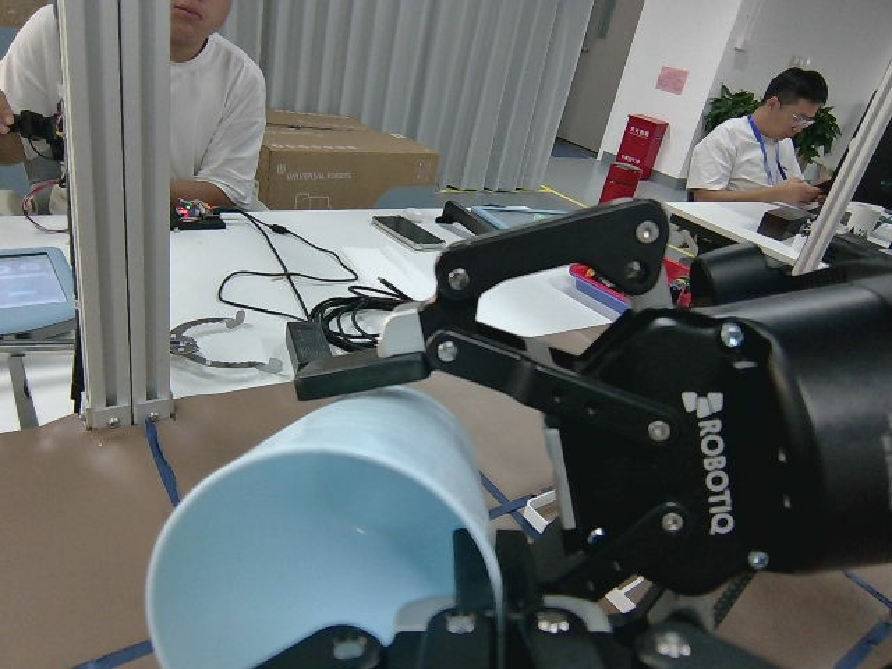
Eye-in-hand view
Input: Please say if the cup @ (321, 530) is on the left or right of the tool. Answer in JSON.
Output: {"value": "left"}
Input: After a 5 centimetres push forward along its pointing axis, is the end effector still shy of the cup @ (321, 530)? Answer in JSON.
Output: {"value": false}
